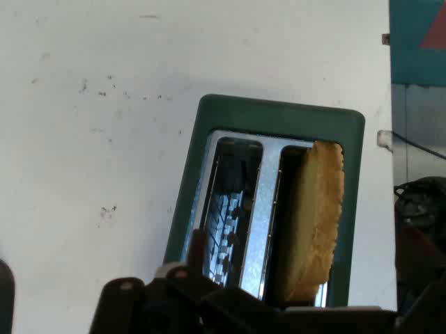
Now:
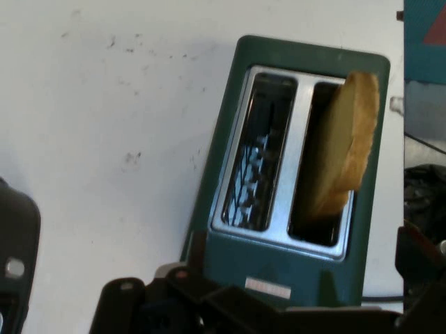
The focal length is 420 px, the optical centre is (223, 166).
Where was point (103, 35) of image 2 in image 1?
[74, 79]
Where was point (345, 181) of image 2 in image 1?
[311, 276]
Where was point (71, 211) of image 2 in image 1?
[44, 273]
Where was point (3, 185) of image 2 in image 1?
out of view
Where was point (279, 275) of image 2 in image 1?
out of view
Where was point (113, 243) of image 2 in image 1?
[89, 306]
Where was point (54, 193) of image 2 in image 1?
[27, 254]
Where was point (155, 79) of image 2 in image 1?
[128, 124]
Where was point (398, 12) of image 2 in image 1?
[383, 36]
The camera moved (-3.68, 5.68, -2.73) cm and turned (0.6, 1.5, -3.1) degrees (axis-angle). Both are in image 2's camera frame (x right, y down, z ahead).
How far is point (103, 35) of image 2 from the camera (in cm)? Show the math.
Match in image 1: (74, 79)
Lens distortion: small
With the camera's turn undone = (74, 79) rotated by (-0.6, -1.5, 3.1) degrees = (67, 74)
Parallax in y = 74 − 35 = 39 px
Pixels from centre = 74 − 166 = -92 px
Depth = (focal length × move down − pixels from centre × move ahead) / parallax = (420 × 5.68 − (-92) × (-2.73)) / 39 = (2385.6 − 251.16) / 39 = 2134.44 / 39 = 54.7 cm
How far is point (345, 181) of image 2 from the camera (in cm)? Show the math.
Match in image 1: (311, 276)
Lens distortion: small
With the camera's turn undone = (311, 276) rotated by (-0.6, -1.5, 3.1) degrees = (294, 284)
Parallax in y = 284 − 181 = 103 px
Pixels from centre = 284 − 166 = 118 px
Depth = (focal length × move down − pixels from centre × move ahead) / parallax = (420 × 5.68 − 118 × (-2.73)) / 103 = (2385.6 − (-322.14)) / 103 = 2707.74 / 103 = 26.3 cm
